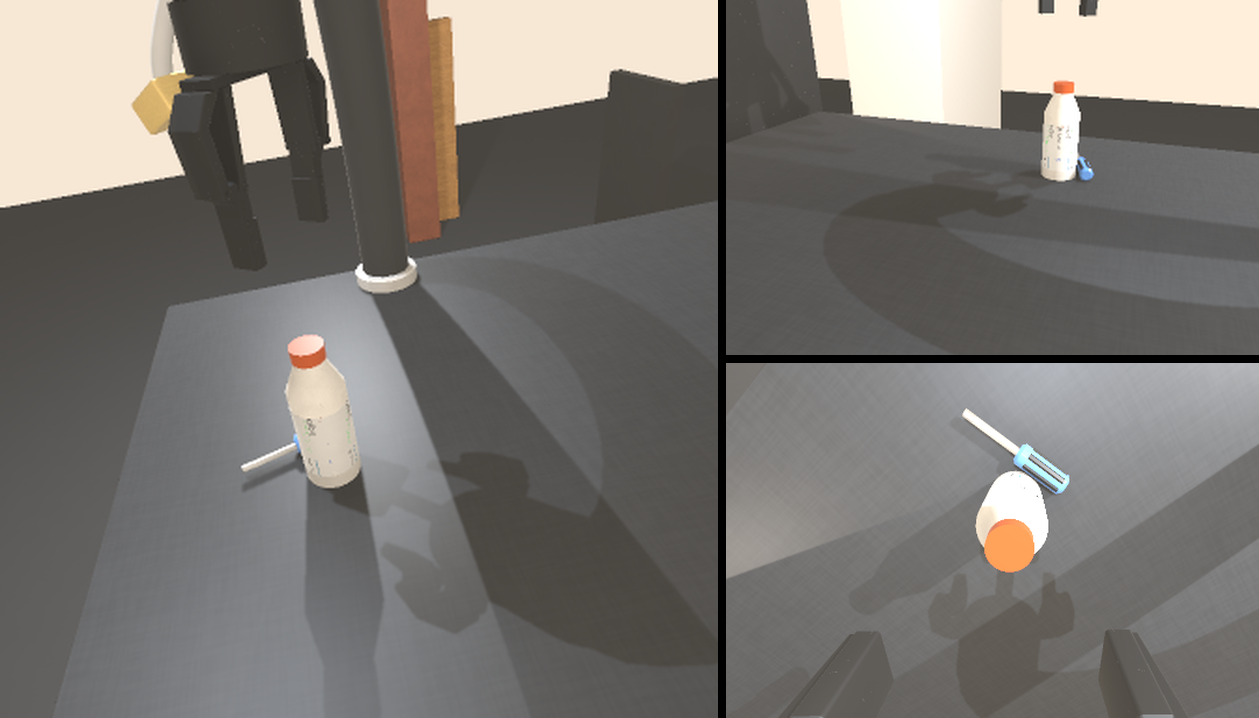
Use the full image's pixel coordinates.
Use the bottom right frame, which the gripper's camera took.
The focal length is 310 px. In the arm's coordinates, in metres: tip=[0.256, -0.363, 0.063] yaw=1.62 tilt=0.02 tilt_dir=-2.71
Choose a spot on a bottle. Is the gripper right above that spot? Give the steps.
Bottle: at (1011, 533)
Going straight down, the gripper lands at: (1007, 554)
Gap right in the image ≈ 0.003 m
Gap up in the image ≈ 0.014 m
Image right, in the arm's axes = (cos(yaw), sin(yaw)) = (cos(1.62), sin(1.62)) = (-0.049, 0.999)
Image up, in the arm's axes = (-sin(yaw), cos(yaw)) = (-0.999, -0.049)
Move = gap right * image right + gap up * image up = 0.003 * (-0.049, 0.999) + 0.014 * (-0.999, -0.049) = (-0.014, 0.002) m
Target = tip + move = (0.256, -0.363) + (-0.014, 0.002) = (0.242, -0.361) m
Distance to move = sqrt((-0.014)^2 + 0.002^2) = 0.014 m
Lined up (within 0.02 m)? 0.014 < 0.02, so yes
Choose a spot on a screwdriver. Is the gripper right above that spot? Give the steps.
Screwdriver: at (1026, 459)
Going straight down, the gripper lands at: (1007, 554)
Gap right in the image ≈ 0.012 m
Gap up in the image ≈ 0.042 m
Image right, in the arm's axes = (cos(yaw), sin(yaw)) = (cos(1.62), sin(1.62)) = (-0.049, 0.999)
Image up, in the arm's axes = (-sin(yaw), cos(yaw)) = (-0.999, -0.049)
Move = gap right * image right + gap up * image up = 0.012 * (-0.049, 0.999) + 0.042 * (-0.999, -0.049) = (-0.043, 0.010) m
Target = tip + move = (0.256, -0.363) + (-0.043, 0.010) = (0.213, -0.353) m
Distance to move = sqrt((-0.043)^2 + 0.010^2) = 0.044 m
Lined up (within 0.02 m)? 0.044 >= 0.02, so no
